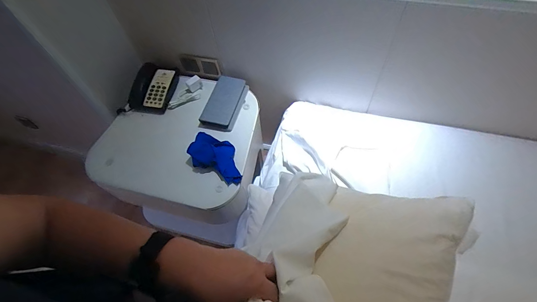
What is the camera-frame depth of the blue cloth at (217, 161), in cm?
93.2
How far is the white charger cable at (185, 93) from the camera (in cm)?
111.1
